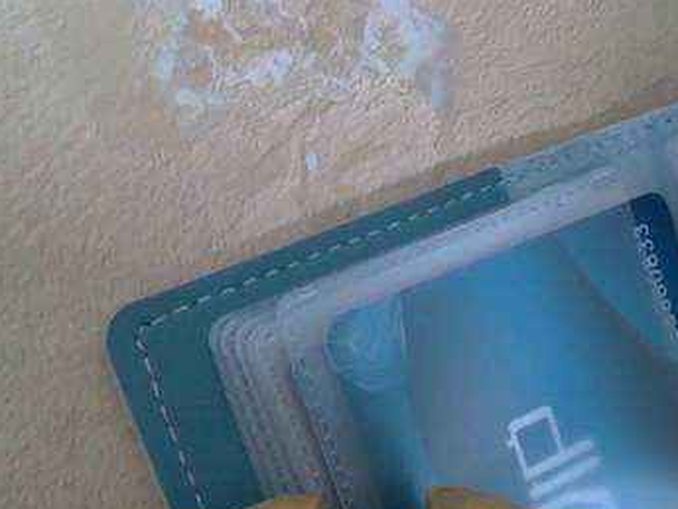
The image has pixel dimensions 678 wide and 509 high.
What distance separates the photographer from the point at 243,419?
9.6cm

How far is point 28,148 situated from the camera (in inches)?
3.58

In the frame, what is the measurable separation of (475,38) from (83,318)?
0.220 ft

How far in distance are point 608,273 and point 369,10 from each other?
0.164ft

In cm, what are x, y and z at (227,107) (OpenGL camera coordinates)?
(-1.4, 1.9, -9.9)

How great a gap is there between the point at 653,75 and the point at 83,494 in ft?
0.345

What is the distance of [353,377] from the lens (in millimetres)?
97

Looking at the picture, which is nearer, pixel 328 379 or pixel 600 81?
pixel 328 379

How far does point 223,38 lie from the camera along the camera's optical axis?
0.325ft

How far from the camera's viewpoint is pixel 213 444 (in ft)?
0.316

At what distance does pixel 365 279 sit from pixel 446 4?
43mm

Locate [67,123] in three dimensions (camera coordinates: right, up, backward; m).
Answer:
(-0.032, 0.016, -0.092)

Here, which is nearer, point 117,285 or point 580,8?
point 117,285

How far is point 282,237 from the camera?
102 millimetres

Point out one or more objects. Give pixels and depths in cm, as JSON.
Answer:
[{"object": "card holder", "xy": [164, 369], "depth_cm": 9.5}]

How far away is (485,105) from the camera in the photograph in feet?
0.370

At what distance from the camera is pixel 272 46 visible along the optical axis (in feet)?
0.332
